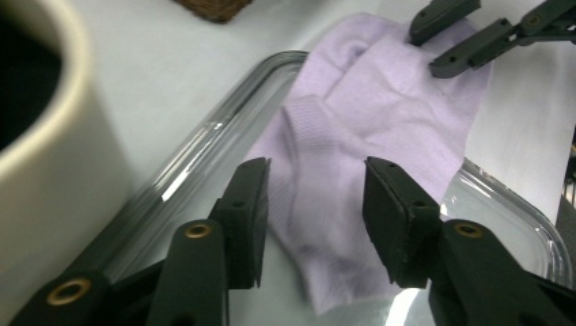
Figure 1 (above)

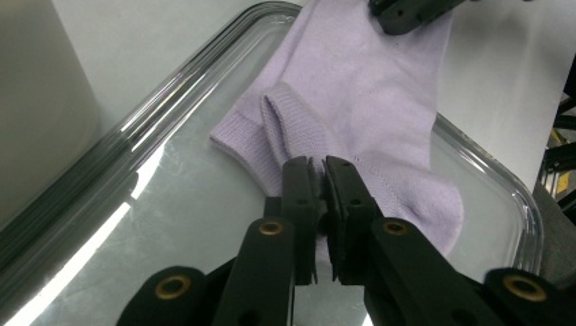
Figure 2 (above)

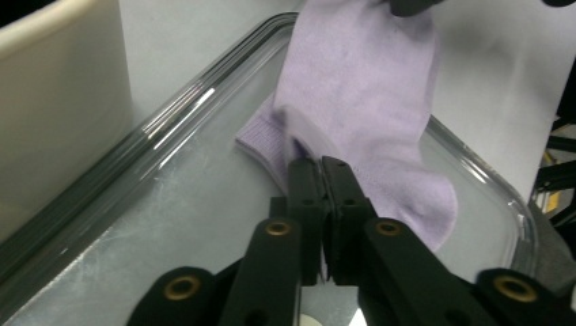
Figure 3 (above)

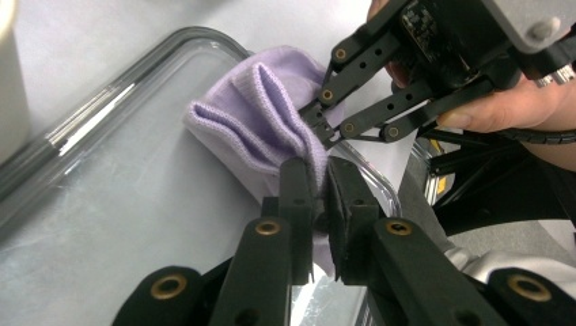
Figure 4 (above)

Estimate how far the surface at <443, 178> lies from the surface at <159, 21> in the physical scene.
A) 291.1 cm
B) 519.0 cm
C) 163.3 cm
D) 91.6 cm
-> C)
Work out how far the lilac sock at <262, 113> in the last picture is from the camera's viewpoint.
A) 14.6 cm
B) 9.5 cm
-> B)
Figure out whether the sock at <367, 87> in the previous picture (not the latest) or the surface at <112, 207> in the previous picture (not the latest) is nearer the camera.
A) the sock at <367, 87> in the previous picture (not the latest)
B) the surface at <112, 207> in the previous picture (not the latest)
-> B)
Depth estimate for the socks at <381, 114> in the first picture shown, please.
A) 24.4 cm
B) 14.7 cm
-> B)
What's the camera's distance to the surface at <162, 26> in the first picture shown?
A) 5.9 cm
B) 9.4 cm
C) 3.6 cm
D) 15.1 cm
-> D)
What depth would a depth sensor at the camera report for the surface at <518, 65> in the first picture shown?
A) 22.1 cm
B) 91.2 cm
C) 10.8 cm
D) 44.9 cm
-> A)
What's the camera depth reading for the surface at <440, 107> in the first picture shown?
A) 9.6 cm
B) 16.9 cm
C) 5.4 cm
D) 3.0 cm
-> B)
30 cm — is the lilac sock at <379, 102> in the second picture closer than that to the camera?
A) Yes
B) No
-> A)
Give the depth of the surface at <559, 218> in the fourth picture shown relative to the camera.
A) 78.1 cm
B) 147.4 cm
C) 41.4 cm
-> C)
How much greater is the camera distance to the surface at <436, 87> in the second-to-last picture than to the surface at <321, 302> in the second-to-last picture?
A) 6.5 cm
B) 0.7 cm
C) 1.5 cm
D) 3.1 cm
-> A)
